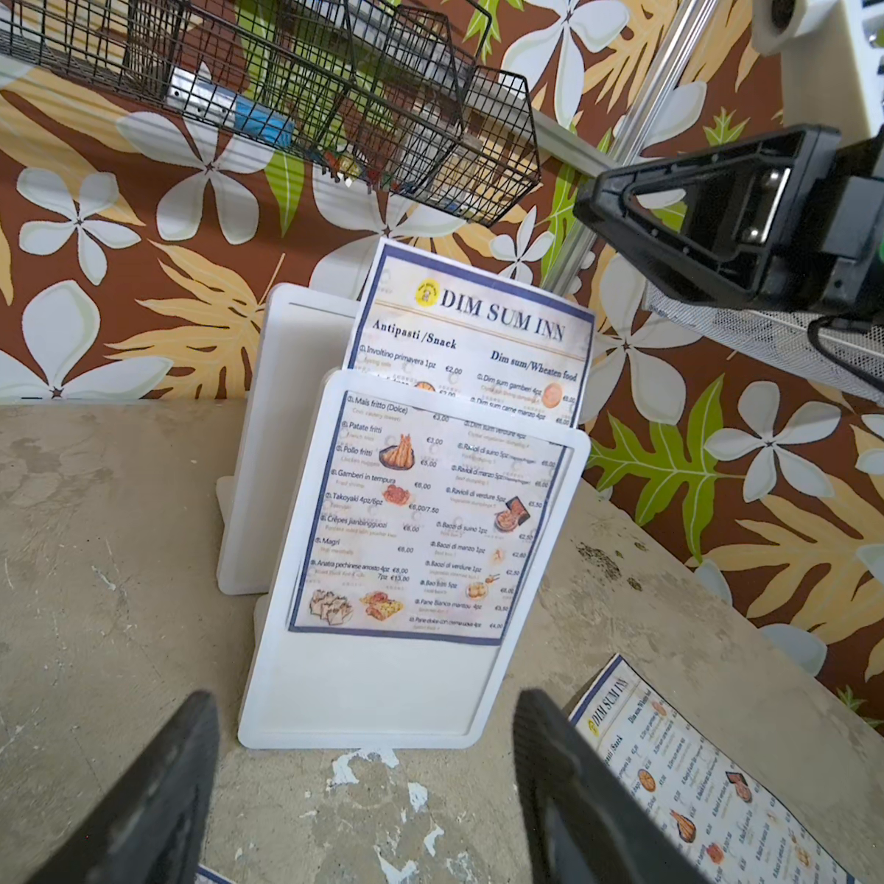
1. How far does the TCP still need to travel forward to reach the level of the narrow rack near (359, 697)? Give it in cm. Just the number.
14.3
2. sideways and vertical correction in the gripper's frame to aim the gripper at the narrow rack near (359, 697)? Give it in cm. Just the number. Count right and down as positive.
(-0.9, 18.4)
